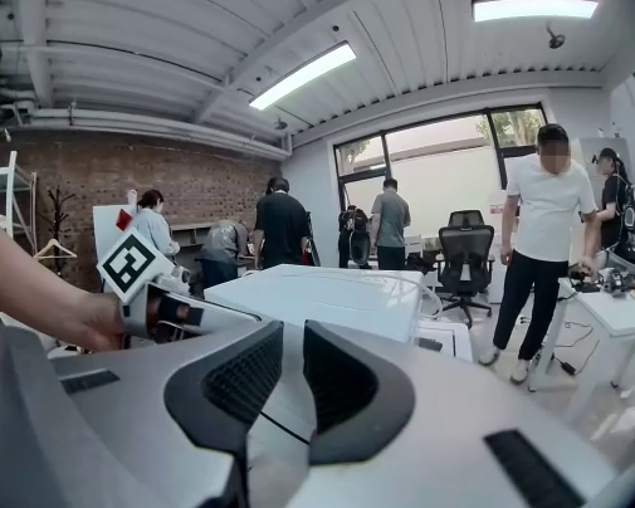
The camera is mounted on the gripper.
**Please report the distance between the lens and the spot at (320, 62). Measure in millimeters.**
1162 mm

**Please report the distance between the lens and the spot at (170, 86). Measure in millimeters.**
1279 mm

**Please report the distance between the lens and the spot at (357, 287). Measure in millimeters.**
388 mm

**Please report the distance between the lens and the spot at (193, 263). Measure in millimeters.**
2309 mm

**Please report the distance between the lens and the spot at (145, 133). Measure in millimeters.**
1500 mm

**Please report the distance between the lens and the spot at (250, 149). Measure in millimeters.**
2806 mm

